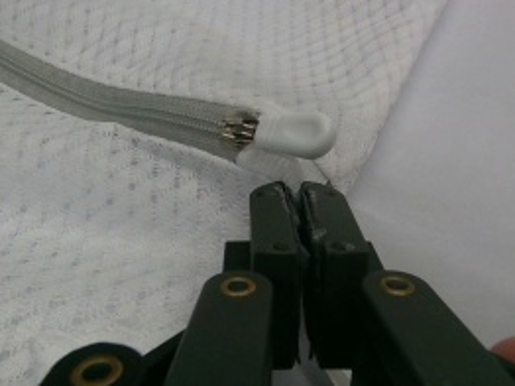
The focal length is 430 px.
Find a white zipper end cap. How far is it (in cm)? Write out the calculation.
Pixel: (295, 134)
Opposite edges: (256, 135), (335, 135)
Size in the image = 335 − 256 = 79 px
Real size ≈ 1.9 cm
Distance = focal length × real size / size in the image = 430 × 1.9 / 79 = 10.3 cm
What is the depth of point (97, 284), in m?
0.106
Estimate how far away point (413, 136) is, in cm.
13.6
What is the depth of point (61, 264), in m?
0.109
